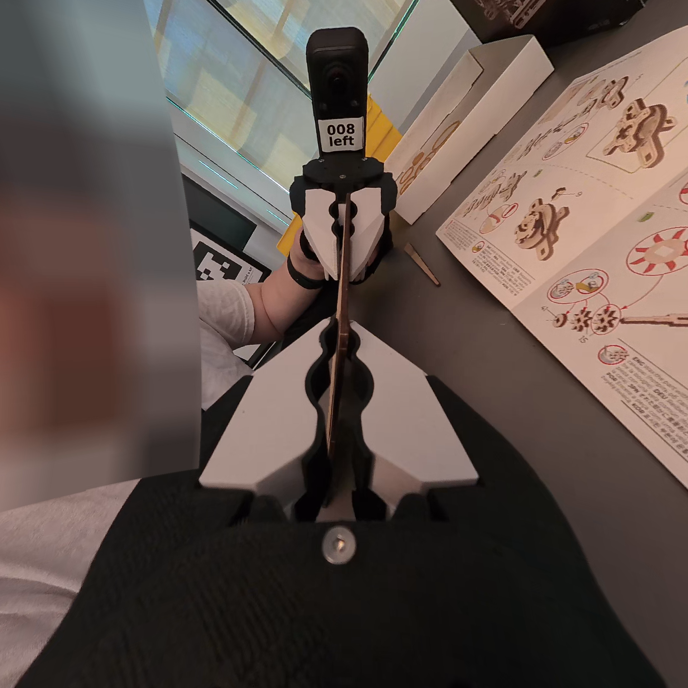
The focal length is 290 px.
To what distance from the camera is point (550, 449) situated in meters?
0.120

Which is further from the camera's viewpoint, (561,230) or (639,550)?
(561,230)

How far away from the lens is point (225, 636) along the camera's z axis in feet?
0.133

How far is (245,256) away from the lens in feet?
3.361

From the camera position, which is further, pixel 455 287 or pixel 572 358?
pixel 455 287

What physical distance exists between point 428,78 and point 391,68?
0.291 m

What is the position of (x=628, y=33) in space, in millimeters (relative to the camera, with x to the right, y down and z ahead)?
(192, -210, 195)

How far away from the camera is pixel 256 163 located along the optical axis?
261.5 cm

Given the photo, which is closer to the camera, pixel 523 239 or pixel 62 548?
pixel 523 239

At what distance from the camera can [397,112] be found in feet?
7.627

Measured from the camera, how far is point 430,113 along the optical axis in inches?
16.07

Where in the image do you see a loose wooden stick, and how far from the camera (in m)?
(421, 263), 0.272 m

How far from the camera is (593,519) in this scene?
3.92 inches

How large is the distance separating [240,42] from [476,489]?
3177 millimetres

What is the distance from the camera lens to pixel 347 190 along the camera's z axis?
251 mm

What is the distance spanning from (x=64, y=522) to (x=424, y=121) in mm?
588

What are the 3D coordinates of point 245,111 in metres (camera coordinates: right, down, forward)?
(-0.816, -1.920, 2.385)

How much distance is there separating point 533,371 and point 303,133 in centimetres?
300.3
